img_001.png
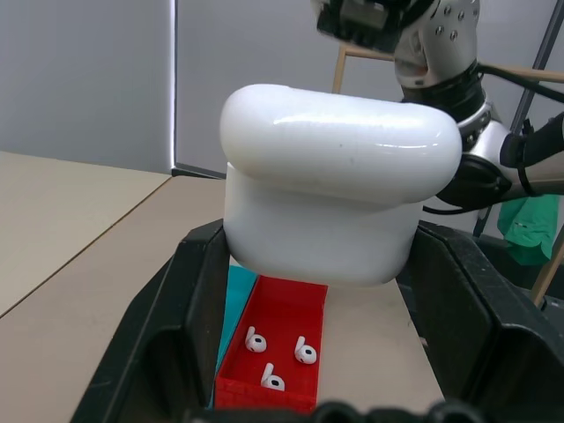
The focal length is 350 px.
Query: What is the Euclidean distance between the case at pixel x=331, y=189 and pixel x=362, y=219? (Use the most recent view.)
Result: The direct distance between the case at pixel x=331, y=189 and pixel x=362, y=219 works out to 1.4 cm.
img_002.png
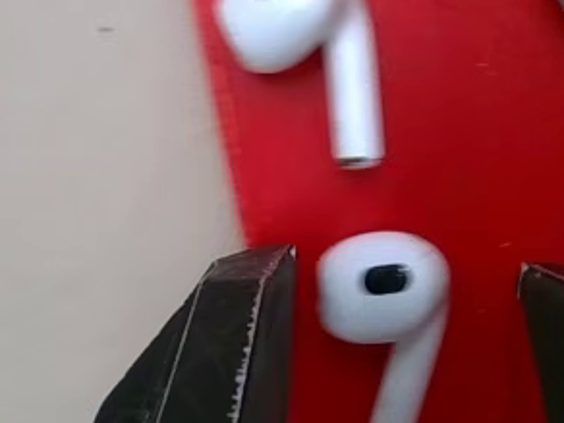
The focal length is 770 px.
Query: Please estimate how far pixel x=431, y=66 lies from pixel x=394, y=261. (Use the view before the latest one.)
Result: The Euclidean distance from pixel x=431, y=66 to pixel x=394, y=261 measures 22.5 cm.
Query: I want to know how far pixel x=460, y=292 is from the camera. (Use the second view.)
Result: Measured from the camera, pixel x=460, y=292 is 11.0 cm away.
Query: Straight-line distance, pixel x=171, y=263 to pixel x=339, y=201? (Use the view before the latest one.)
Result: Measured in 3D, the distance from pixel x=171, y=263 to pixel x=339, y=201 is 4.1 cm.
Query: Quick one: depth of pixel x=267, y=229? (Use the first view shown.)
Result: Relative to the camera, pixel x=267, y=229 sits at a depth of 8.8 cm.
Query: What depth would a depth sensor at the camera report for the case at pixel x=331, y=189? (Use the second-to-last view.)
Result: The case at pixel x=331, y=189 is at a depth of 7.7 cm.
